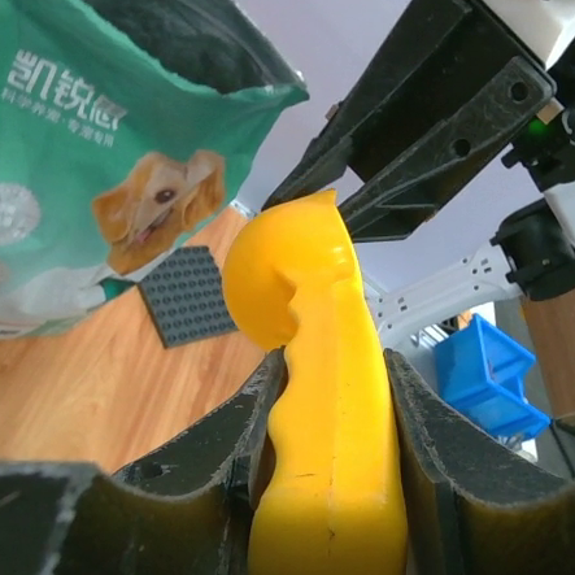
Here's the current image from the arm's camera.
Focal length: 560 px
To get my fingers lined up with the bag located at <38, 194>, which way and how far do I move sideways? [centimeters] 18 centimeters to the left
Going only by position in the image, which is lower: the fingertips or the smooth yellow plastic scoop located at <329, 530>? the smooth yellow plastic scoop located at <329, 530>
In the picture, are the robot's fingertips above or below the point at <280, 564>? above
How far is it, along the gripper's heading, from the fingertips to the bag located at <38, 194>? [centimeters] 17 centimeters
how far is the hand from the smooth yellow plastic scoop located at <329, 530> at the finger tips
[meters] 0.07 meters
